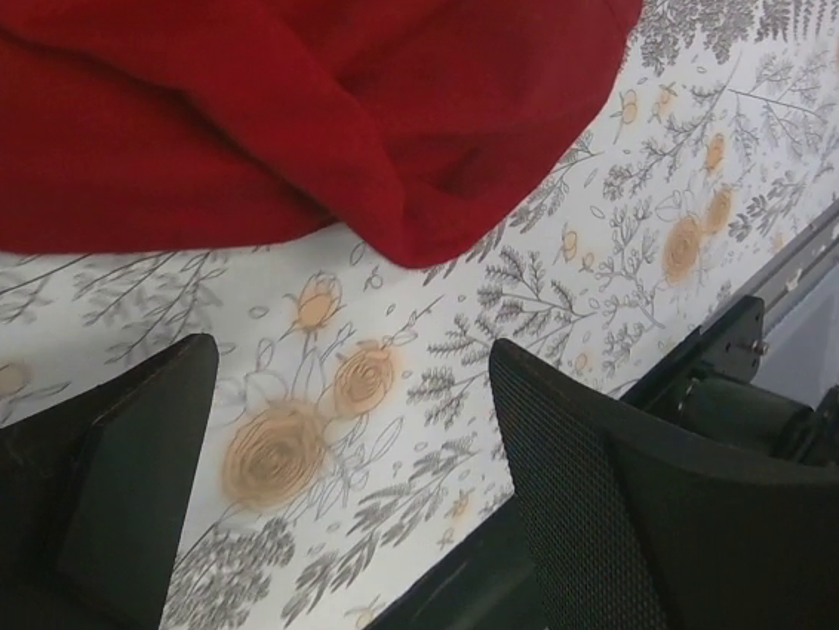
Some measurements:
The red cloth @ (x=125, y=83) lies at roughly 13 cm from the camera.
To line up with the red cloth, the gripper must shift left.
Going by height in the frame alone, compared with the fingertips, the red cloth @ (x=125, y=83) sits higher.
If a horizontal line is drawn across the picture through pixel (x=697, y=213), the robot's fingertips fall below it.
